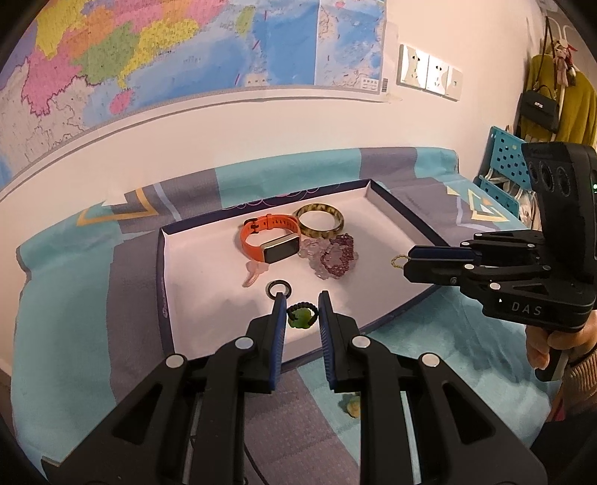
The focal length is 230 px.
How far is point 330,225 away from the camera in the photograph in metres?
0.287

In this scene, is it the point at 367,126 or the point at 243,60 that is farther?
the point at 367,126

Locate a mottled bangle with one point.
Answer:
[320, 220]

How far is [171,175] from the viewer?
286mm

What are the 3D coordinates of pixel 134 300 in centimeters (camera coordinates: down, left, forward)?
(6.2, 17.2, 18.6)

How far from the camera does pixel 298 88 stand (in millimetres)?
285

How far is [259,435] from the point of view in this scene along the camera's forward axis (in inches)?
4.65

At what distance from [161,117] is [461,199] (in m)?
0.534

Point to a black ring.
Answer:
[278, 287]

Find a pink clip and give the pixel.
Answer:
[254,274]

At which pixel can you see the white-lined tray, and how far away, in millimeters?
(209, 299), 200 millimeters

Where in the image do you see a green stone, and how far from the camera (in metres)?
(300, 317), 0.130 metres

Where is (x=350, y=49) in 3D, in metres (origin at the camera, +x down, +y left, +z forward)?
(-0.306, -0.080, 0.265)

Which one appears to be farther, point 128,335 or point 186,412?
point 128,335

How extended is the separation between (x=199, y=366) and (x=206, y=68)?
31.5 cm

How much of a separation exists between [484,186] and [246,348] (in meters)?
0.993

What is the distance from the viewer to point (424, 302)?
0.680ft

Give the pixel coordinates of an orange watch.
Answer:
(271,239)

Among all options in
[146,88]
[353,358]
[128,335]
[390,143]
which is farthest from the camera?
[390,143]

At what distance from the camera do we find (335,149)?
1.242 feet

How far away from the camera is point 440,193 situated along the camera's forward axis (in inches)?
14.98

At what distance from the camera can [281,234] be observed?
0.270 meters

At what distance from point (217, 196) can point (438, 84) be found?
1.723ft
